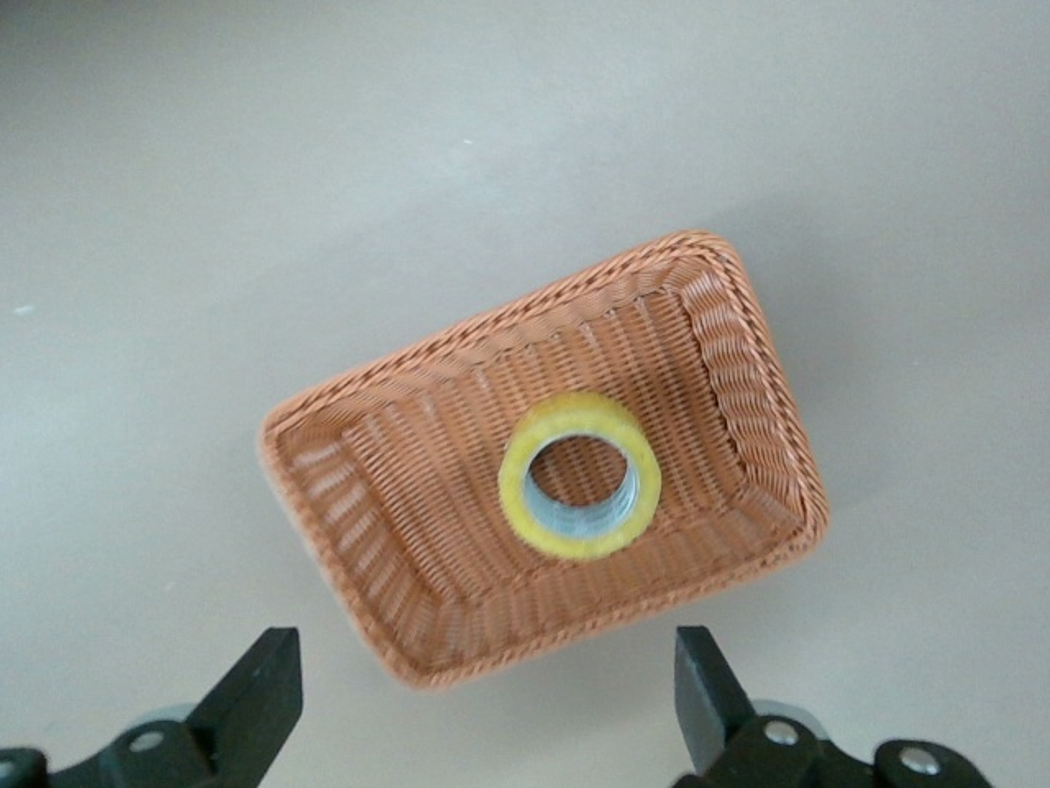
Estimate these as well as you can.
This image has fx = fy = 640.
In the camera's frame, with x forward, y right, z down, what is the (x, y, z) position of the tape in centimetres?
Answer:
46.0, 2.2, 9.2
